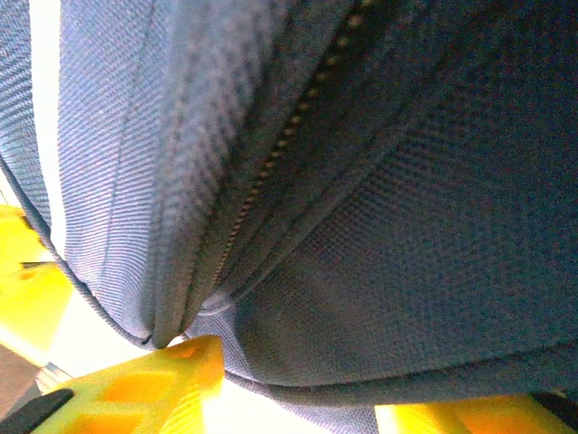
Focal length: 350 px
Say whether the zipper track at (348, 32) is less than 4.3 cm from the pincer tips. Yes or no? no
